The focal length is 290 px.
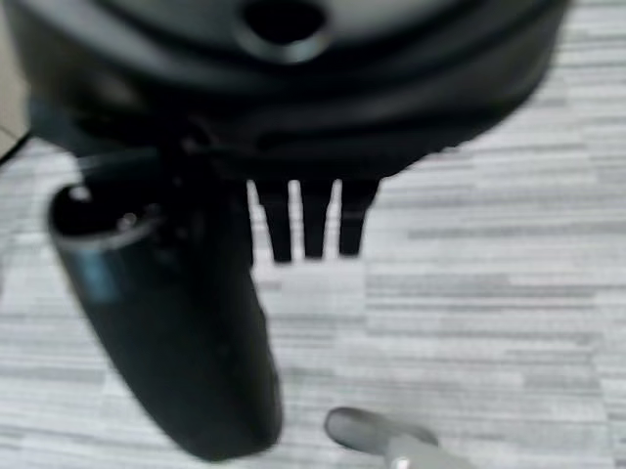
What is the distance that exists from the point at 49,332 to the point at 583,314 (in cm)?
119.3

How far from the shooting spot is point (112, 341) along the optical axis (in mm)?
71

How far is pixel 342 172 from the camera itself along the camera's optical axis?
0.076m

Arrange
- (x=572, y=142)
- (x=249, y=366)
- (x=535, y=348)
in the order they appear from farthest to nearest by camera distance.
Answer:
(x=572, y=142)
(x=535, y=348)
(x=249, y=366)

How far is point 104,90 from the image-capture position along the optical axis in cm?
5.0

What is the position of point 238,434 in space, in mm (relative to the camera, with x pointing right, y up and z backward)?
(-24, -62, -97)

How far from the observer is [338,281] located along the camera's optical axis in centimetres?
62.6

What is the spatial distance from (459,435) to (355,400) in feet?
0.595

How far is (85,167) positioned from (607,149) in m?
0.879

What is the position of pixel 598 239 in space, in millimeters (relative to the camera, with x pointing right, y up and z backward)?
(552, 9, -564)

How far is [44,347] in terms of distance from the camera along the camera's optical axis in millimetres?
748

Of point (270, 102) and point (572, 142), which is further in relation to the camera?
point (572, 142)

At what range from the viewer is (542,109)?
2.158 ft

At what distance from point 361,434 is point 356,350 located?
0.453 feet

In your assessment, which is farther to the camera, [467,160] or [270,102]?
[467,160]

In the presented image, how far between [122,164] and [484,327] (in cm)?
63.4

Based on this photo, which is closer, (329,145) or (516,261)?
(329,145)

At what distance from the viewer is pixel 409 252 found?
61.5cm

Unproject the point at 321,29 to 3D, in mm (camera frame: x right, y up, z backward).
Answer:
(2, 33, -46)

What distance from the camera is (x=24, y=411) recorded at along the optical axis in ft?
2.313

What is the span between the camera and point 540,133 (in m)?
0.644

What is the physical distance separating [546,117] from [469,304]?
18.05 inches

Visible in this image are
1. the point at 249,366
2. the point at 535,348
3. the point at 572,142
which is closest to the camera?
the point at 249,366
